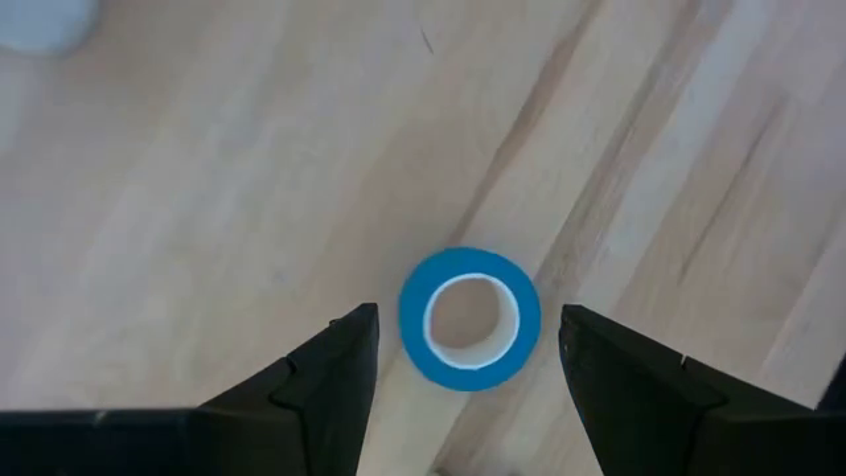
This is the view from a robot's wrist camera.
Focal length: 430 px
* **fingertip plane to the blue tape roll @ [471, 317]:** 8.8 centimeters.
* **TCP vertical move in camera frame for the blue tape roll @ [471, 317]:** Down.
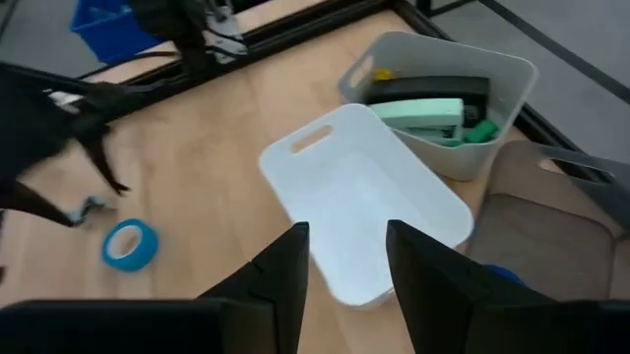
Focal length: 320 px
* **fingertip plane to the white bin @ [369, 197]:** 25.7 centimeters.
